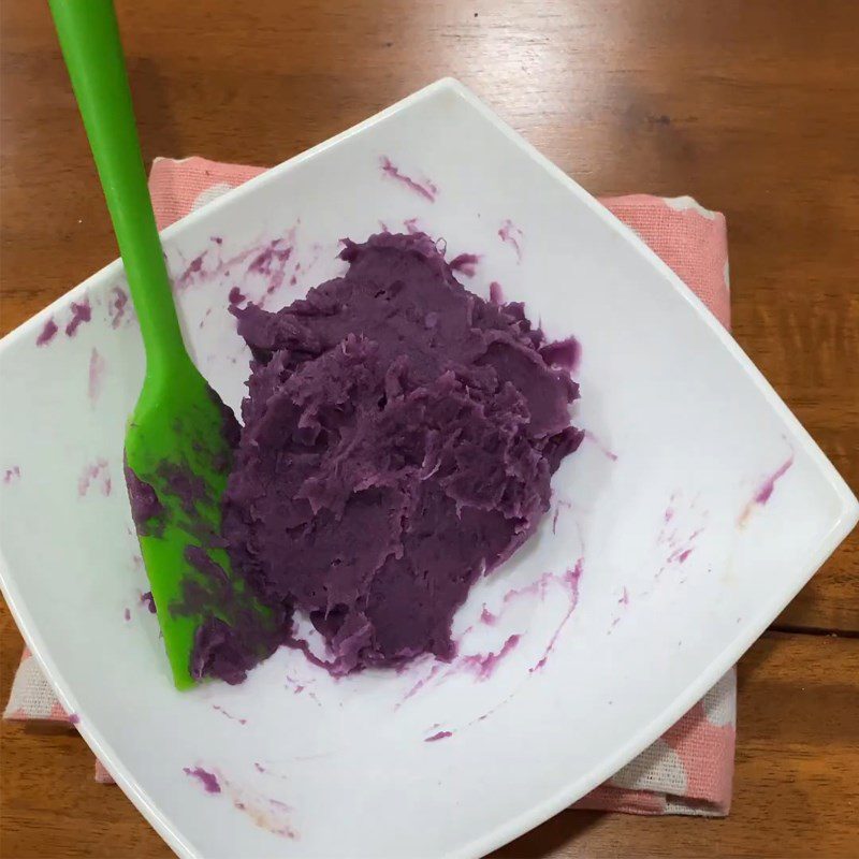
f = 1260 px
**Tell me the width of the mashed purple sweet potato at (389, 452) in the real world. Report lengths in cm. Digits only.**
10.0

